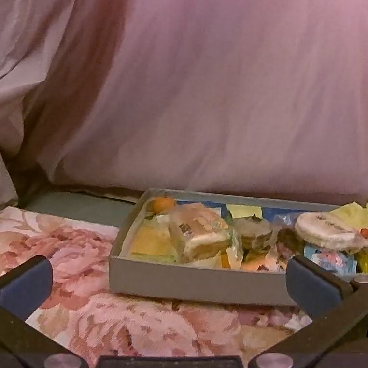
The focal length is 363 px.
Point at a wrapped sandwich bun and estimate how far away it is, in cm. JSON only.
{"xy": [202, 235], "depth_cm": 32.0}
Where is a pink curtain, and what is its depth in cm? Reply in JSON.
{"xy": [238, 32], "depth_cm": 55.2}
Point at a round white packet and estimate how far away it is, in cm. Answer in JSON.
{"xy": [325, 229], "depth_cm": 37.4}
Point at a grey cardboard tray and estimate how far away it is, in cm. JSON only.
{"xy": [194, 286], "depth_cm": 29.5}
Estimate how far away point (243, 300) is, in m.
0.296
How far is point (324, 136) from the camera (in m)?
0.516
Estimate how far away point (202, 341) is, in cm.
28.6
